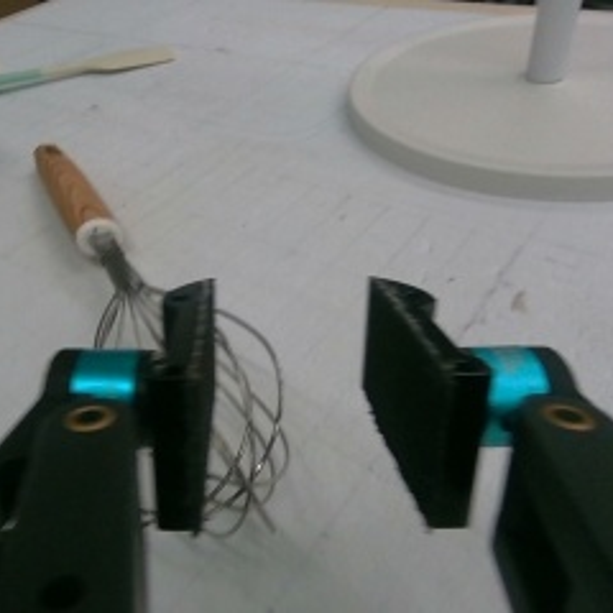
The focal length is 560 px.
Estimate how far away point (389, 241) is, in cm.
23.3
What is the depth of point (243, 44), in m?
0.439
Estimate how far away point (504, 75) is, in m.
0.307
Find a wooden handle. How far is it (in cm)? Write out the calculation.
Pixel: (75, 197)
Opposite edges: (51, 199), (85, 177)
Size in the image = √((85 - 51)² + (199 - 177)²) = 40 px
Actual size ≈ 2.0 cm
Depth = focal length · actual size / size in the image = 560 · 2.0 / 40 = 28.0 cm
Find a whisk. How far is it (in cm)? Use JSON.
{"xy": [249, 455], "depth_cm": 16.8}
